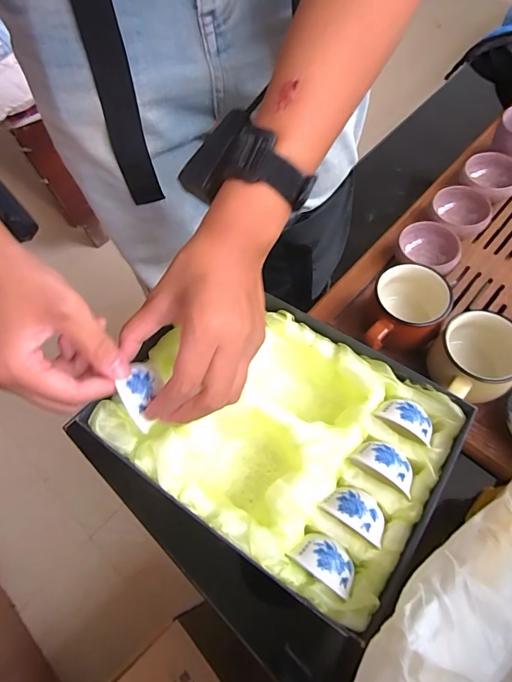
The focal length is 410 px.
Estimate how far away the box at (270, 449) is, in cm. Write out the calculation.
Endpoints: (69, 422), (392, 595)
True size ≈ 31.1 cm
Apparent size = √((392 - 69)² + (595 - 422)²) = 366 px
Distance from the camera = focal length · true size / apparent size = 410 · 31.1 / 366 = 34.8 cm
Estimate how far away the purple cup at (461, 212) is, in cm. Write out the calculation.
Endpoints: (437, 192), (486, 227)
True size ≈ 6.9 cm
Apparent size = √((486 - 437)² + (227 - 192)²) = 60 px
Distance from the camera = focal length · true size / apparent size = 410 · 6.9 / 60 = 47.1 cm
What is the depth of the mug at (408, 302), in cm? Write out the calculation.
Endpoints: (375, 300), (452, 300)
True size ≈ 7.6 cm
Apparent size = 452 - 375 = 77 px
Distance from the camera = focal length · true size / apparent size = 410 · 7.6 / 77 = 40.5 cm
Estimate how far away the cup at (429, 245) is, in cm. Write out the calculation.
Endpoints: (399, 235), (461, 256)
True size ≈ 7.2 cm
Apparent size = √((461 - 399)² + (256 - 235)²) = 65 px
Distance from the camera = focal length · true size / apparent size = 410 · 7.2 / 65 = 45.4 cm
